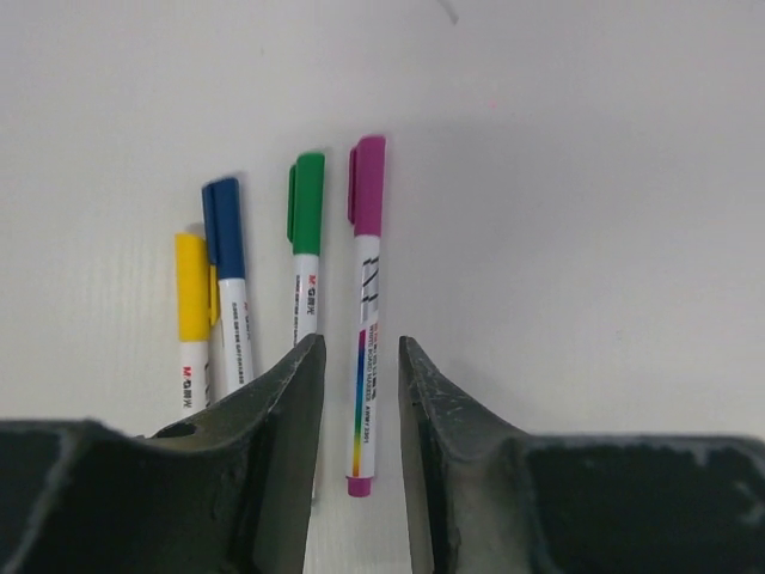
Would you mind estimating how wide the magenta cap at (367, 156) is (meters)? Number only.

0.014

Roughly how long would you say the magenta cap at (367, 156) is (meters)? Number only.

0.041

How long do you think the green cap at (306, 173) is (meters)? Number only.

0.041

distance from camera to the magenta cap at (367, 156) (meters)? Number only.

0.190

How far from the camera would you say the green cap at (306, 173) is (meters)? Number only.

0.187

